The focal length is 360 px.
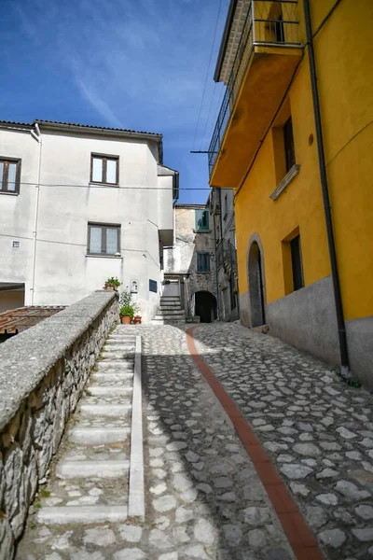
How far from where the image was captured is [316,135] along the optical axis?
5.72m

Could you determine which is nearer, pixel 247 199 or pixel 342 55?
pixel 342 55

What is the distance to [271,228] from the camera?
8180 millimetres

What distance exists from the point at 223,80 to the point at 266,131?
4.86 m

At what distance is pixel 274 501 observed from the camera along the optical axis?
8.46ft

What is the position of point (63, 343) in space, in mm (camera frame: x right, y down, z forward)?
(-1175, 612, 3443)

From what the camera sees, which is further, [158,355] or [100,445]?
[158,355]

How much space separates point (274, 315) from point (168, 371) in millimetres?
3218

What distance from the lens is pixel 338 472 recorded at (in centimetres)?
291

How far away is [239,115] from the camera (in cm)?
779

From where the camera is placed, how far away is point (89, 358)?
17.3ft

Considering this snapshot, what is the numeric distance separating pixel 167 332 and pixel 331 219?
17.8 feet

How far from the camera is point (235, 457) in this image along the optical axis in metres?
3.17

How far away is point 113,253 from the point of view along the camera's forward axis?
13719 millimetres

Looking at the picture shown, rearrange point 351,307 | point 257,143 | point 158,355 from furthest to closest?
point 257,143, point 158,355, point 351,307

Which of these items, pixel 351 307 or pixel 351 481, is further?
pixel 351 307

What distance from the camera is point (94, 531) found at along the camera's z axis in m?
2.32

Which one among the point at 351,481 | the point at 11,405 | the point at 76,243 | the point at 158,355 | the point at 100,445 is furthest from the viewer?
the point at 76,243

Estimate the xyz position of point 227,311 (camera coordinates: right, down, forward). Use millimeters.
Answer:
(2215, 1668, 19188)

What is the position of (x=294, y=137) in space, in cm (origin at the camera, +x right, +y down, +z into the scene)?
(205, -271, 684)

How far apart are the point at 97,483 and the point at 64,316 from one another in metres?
2.67

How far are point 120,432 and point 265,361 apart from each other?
10.6ft

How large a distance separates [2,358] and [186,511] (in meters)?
1.81
